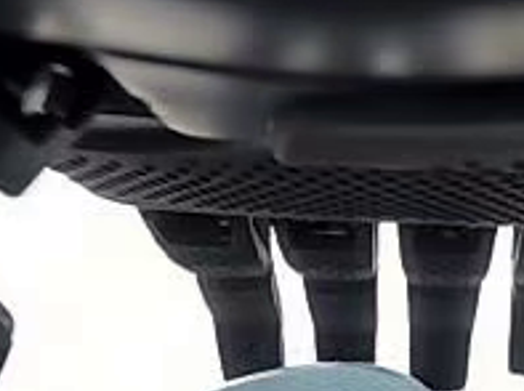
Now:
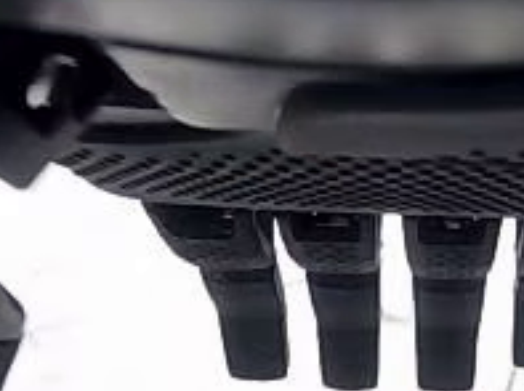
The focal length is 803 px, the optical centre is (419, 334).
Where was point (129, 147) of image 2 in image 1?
on the gripper
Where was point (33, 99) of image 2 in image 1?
on the gripper
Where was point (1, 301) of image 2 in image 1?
on the gripper
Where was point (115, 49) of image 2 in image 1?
on the gripper
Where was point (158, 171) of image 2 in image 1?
on the gripper
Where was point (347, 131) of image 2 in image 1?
on the gripper
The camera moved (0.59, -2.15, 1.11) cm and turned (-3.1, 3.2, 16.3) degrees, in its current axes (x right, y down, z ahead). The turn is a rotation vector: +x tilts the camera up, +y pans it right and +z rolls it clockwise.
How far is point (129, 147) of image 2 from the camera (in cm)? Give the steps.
In image 1: it moves with the camera, so can't triangulate
Estimated depth ≈ 8.0 cm
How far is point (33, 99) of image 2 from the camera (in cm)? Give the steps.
In image 1: it moves with the camera, so can't triangulate
Estimated depth ≈ 6.1 cm
